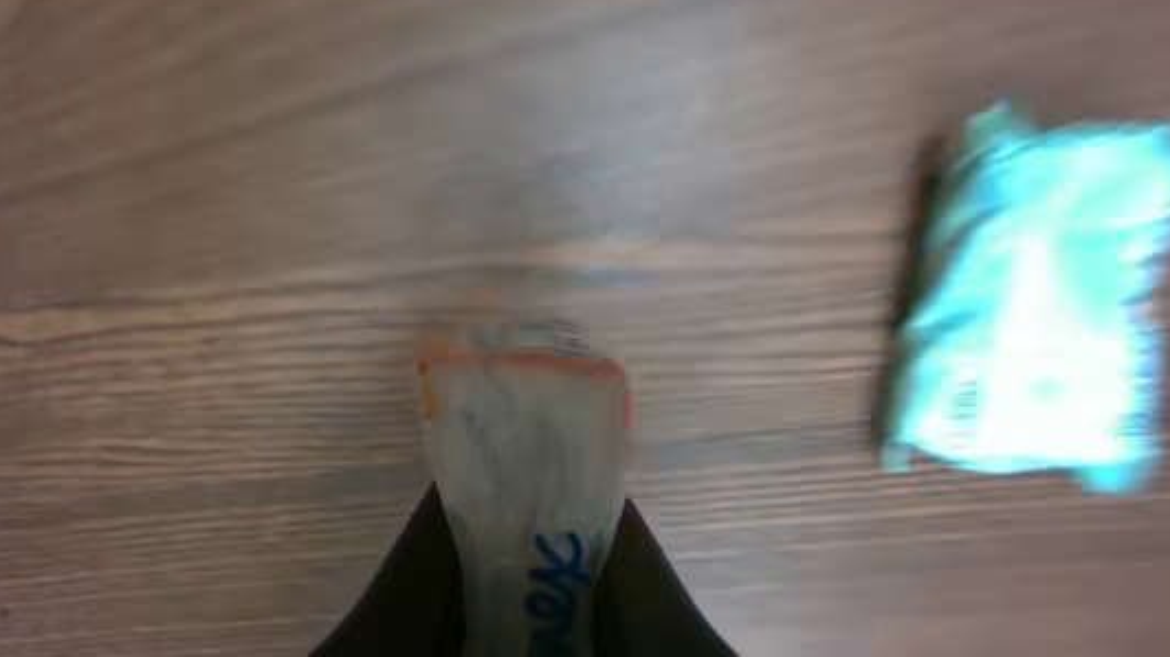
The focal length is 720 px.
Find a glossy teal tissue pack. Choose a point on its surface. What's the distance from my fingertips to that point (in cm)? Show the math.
Where the fingertips would meet: at (514, 515), depth ≈ 9.5 cm
Glossy teal tissue pack: at (1030, 341), depth ≈ 23.4 cm
Ahead = object depth - fingertip depth = 23.4 - 9.5 = 13.9 cm
Right of the fingertips ≈ 17.0 cm
Down from the fingertips ≈ -0.8 cm
Straight-line distance = √(ahead² + right² + down²) = √(13.9² + 17.0² + (-0.8)²) = 22.0 cm
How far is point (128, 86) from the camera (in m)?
0.261
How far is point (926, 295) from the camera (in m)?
0.240
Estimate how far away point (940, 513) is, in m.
0.260
